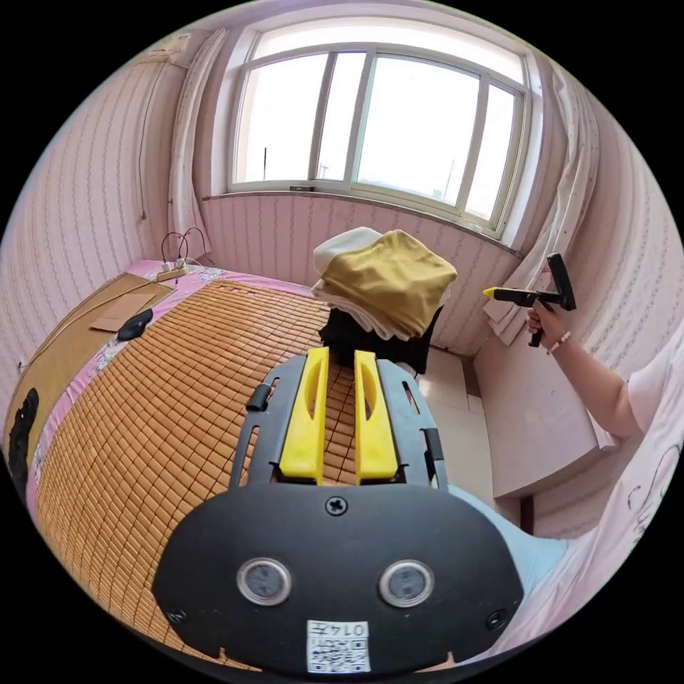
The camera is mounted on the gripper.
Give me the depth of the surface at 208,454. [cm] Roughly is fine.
31 cm or so.
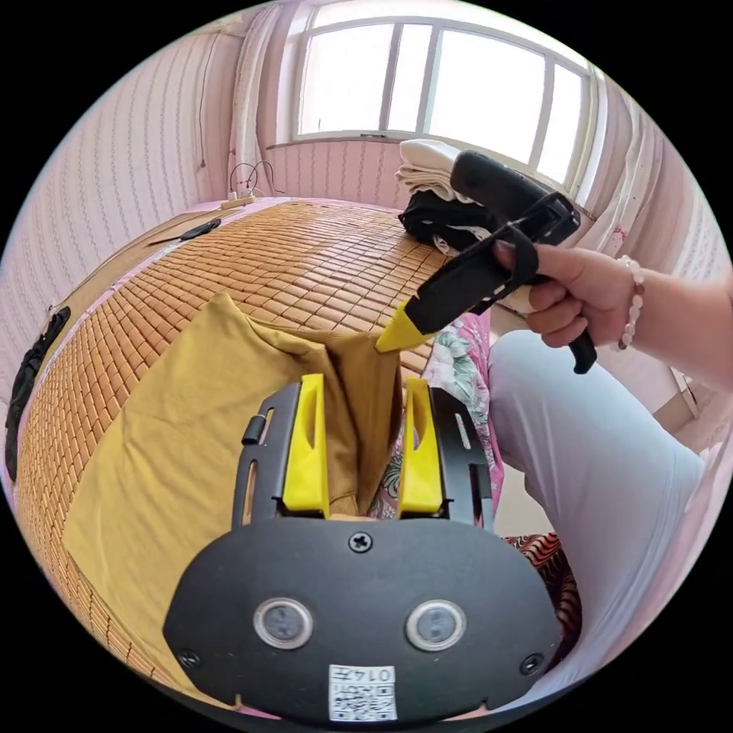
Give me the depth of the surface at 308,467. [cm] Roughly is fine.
7 cm or so.
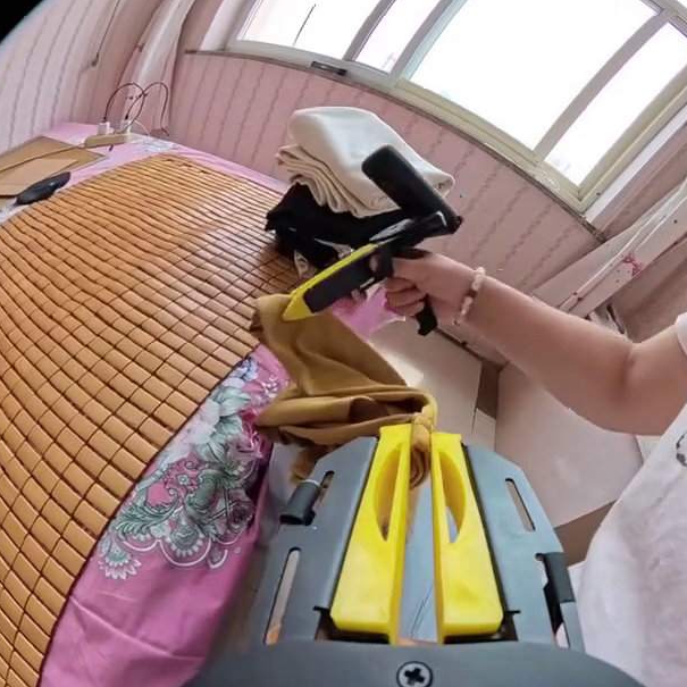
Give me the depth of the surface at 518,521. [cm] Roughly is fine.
6 cm or so.
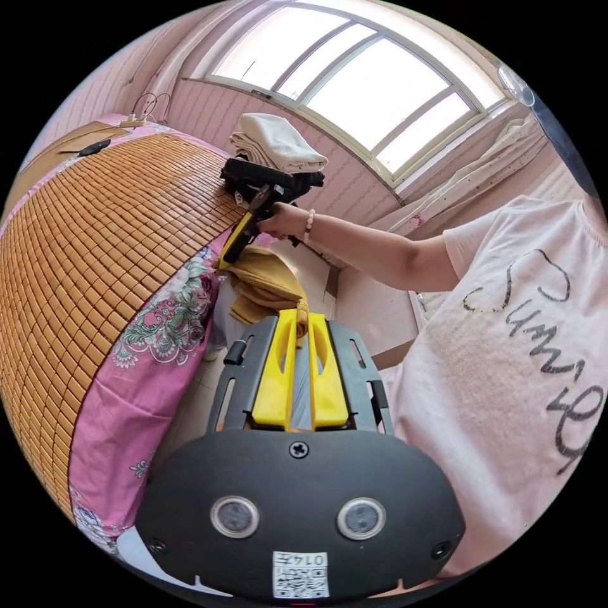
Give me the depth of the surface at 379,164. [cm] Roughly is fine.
107 cm or so.
